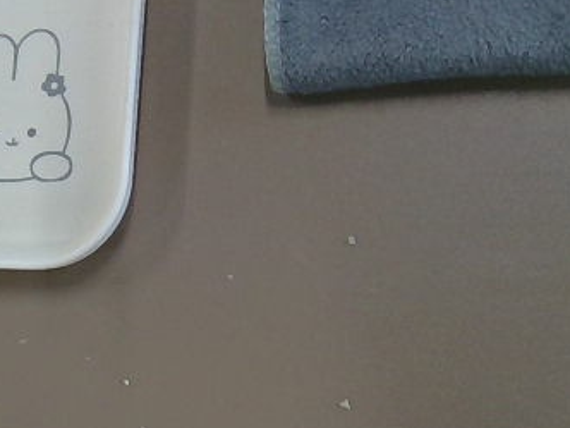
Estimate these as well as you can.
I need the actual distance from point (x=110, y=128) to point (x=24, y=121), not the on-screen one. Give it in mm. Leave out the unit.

40

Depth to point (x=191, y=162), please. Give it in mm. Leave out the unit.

298

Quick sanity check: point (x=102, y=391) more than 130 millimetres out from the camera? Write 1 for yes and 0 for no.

1

